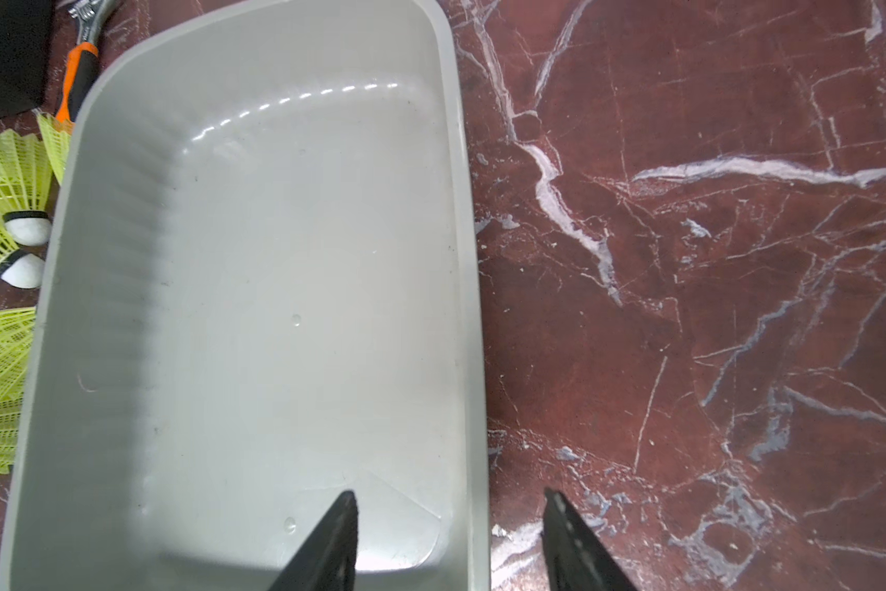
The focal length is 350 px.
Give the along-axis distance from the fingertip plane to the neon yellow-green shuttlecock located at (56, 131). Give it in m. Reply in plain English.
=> Approximately 0.263 metres.
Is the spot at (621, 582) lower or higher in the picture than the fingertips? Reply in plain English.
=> The spot at (621, 582) is lower in the picture.
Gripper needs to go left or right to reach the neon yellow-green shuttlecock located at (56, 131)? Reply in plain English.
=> Going by the photo, left.
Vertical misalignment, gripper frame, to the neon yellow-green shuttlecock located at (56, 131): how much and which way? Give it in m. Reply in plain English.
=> Roughly 0.080 metres up.
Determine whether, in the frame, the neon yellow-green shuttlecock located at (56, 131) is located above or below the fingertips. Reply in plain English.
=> In the frame, the neon yellow-green shuttlecock located at (56, 131) is above the fingertips.
